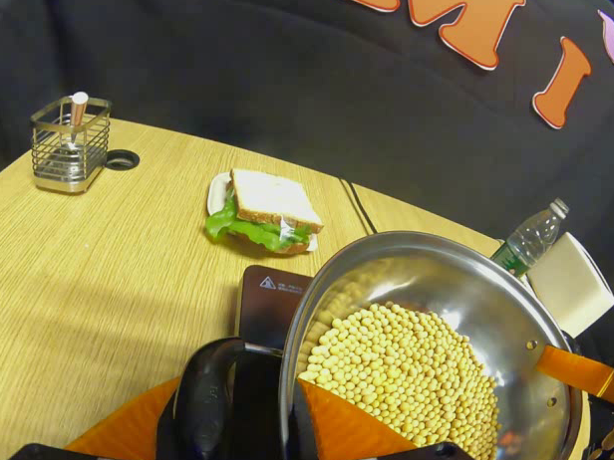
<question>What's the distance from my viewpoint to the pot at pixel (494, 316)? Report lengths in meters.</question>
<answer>Approximately 0.266 meters.</answer>
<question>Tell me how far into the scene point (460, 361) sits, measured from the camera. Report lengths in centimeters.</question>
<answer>Maybe 23.9 centimeters.</answer>
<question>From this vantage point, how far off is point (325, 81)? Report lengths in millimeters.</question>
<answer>Roughly 488 millimeters from the viewpoint.</answer>
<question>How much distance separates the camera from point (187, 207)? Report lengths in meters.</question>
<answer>It's about 0.417 meters away.</answer>
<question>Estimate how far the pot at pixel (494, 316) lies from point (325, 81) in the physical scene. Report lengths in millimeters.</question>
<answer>Close to 460 millimeters.</answer>
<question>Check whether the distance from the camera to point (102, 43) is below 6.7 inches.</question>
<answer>no</answer>
